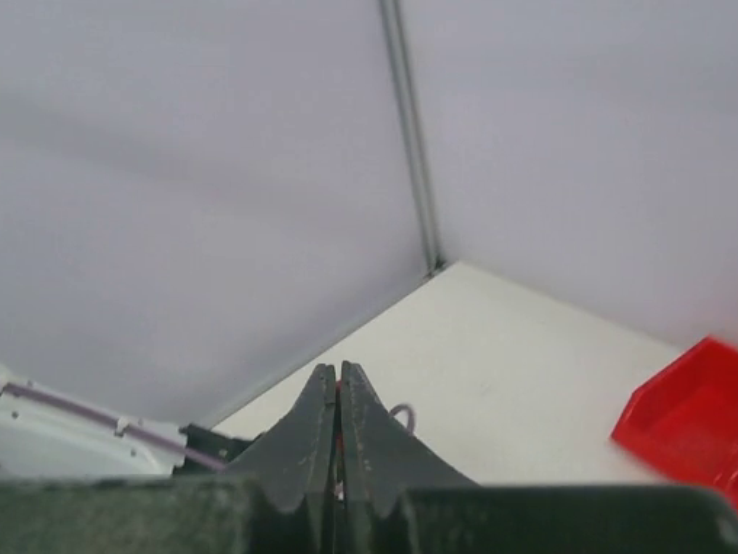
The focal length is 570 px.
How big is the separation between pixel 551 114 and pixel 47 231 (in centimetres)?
69.2

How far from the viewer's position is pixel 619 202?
78.3 cm

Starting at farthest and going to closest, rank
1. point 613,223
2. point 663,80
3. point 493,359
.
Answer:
point 493,359
point 613,223
point 663,80

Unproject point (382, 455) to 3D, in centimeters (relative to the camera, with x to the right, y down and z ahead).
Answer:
(0.2, 2.7, 8.4)

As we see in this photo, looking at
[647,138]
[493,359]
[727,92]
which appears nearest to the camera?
[727,92]

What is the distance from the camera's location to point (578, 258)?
34.86 inches

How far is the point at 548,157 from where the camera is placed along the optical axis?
84.0cm

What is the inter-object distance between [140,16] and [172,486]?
804 millimetres

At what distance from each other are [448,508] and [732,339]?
0.856 metres

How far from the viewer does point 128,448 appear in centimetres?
43.0

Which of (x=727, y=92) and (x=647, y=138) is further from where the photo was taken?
(x=647, y=138)

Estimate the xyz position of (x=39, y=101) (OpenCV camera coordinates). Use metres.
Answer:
(-0.394, -0.211, 0.668)

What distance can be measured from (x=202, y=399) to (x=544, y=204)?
0.645 metres

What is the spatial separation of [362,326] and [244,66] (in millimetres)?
468

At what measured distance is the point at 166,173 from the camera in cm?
79.2

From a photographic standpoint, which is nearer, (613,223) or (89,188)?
(89,188)

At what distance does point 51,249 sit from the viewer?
727 millimetres

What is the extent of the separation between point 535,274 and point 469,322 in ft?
0.457

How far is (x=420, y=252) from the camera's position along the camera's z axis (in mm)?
1169

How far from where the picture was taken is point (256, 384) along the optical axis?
1.015 metres

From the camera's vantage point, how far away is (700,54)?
622mm

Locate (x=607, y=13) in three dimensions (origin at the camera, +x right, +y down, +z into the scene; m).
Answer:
(0.274, -0.301, 0.676)
